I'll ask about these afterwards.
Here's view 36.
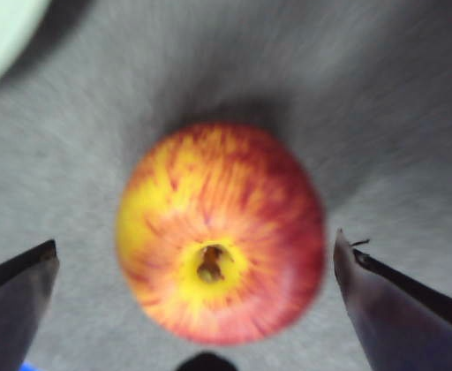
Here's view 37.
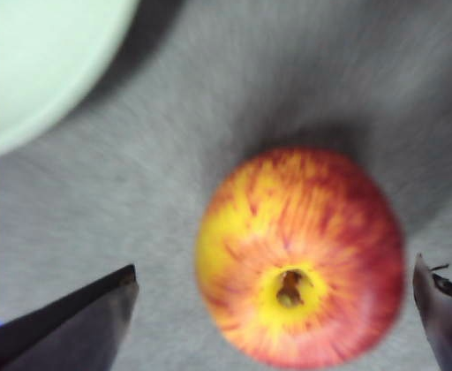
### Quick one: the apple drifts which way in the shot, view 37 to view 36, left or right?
left

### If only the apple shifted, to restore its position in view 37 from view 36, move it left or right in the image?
right

